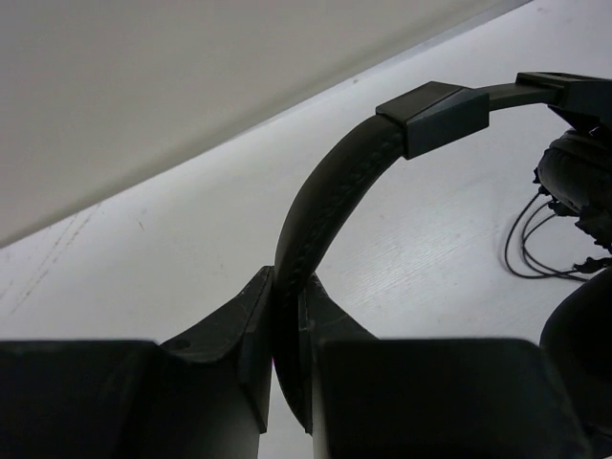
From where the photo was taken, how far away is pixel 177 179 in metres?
0.541

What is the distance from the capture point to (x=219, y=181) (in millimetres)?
534

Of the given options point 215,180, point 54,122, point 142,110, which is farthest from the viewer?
point 215,180

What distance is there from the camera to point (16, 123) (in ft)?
1.299

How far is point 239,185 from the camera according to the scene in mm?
528

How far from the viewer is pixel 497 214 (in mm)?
479

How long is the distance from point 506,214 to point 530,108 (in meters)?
0.170

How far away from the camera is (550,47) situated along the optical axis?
55.7cm

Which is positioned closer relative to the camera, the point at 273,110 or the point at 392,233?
the point at 392,233

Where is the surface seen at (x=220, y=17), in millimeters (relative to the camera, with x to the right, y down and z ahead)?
(-96, -237, 405)

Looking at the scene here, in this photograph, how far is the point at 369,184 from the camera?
0.112 meters

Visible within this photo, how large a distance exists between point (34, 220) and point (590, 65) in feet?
2.723

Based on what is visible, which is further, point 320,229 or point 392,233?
point 392,233

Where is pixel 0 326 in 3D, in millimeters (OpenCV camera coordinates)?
(-408, 122, 491)

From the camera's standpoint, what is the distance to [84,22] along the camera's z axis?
1.130 feet

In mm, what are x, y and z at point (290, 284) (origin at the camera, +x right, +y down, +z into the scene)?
(-6, 15, 114)

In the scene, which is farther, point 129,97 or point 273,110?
point 273,110

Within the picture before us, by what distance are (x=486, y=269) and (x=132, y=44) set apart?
473 mm

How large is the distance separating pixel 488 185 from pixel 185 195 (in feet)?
1.359

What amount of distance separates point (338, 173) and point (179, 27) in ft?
1.224

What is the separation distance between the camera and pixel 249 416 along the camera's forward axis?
0.250 feet

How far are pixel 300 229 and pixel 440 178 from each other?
0.434 metres

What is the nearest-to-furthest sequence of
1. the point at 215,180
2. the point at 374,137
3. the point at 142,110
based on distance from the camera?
1. the point at 374,137
2. the point at 142,110
3. the point at 215,180
